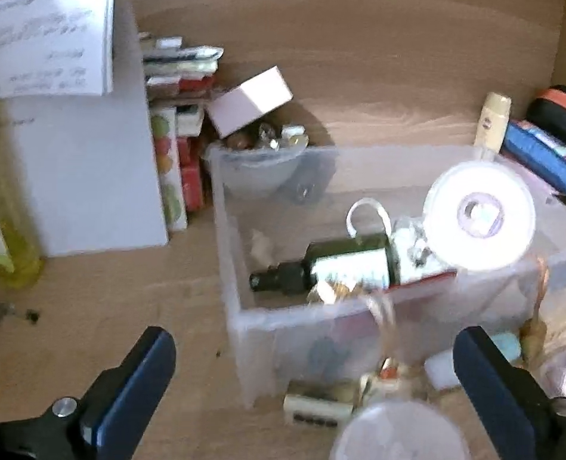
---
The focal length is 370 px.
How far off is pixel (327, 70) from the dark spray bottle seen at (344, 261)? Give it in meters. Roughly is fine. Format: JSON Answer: {"value_m": 0.25}
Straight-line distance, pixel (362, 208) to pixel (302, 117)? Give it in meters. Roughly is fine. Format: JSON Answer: {"value_m": 0.14}
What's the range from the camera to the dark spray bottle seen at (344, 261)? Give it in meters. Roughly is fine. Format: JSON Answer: {"value_m": 0.22}
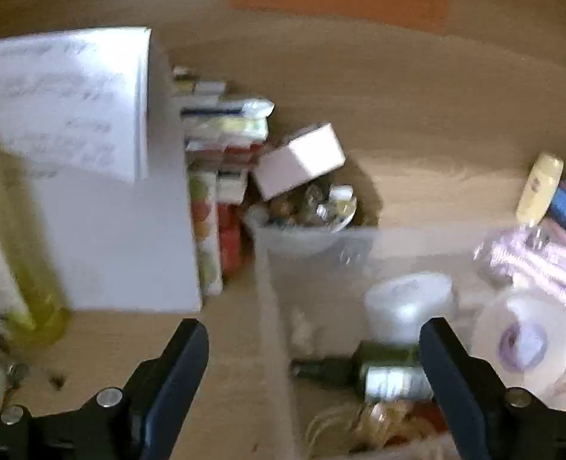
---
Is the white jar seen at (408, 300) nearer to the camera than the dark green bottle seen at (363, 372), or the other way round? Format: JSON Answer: {"value": "dark green bottle"}
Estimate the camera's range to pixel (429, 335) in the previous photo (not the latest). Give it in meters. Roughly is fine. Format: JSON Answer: {"value_m": 0.19}
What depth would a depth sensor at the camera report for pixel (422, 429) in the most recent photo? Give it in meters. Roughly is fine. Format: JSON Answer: {"value_m": 0.15}
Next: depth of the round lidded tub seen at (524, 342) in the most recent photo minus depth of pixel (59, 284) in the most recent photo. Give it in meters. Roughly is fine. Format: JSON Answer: {"value_m": -0.09}
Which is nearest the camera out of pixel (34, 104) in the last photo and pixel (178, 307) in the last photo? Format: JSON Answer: {"value": "pixel (34, 104) in the last photo"}
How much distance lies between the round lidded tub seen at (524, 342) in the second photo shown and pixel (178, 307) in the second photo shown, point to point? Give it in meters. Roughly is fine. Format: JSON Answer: {"value_m": 0.25}
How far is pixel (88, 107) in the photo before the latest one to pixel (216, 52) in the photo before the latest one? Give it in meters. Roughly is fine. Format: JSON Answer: {"value_m": 0.11}
